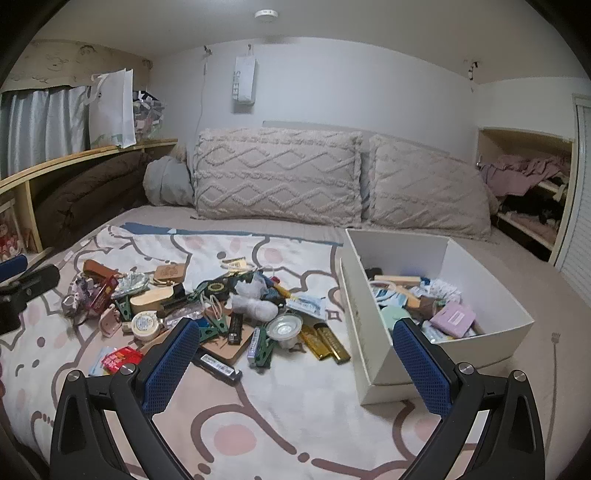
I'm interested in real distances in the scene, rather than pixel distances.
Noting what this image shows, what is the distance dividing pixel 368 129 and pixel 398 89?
337 millimetres

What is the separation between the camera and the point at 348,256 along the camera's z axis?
0.404m

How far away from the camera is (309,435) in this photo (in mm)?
192

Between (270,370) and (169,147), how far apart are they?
1.422m

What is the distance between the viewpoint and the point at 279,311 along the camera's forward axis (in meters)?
0.358

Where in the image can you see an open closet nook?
(525, 185)

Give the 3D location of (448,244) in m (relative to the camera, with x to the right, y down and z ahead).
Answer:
(0.351, -0.022, 0.445)

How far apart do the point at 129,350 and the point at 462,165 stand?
1348mm

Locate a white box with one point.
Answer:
(436, 295)

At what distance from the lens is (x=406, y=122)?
1066 mm

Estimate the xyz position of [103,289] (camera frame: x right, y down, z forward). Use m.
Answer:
(-0.351, 0.064, 0.299)

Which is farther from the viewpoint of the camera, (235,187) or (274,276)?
(235,187)

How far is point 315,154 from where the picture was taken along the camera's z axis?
0.800 metres

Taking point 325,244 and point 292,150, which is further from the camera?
point 292,150

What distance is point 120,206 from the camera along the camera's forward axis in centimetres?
74.7

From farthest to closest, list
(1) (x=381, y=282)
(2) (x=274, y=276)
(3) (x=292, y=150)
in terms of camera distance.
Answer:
(3) (x=292, y=150) → (2) (x=274, y=276) → (1) (x=381, y=282)

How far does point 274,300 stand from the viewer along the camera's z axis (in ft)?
1.193

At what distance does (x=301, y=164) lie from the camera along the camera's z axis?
2.637 ft

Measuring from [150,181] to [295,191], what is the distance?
64.6 centimetres
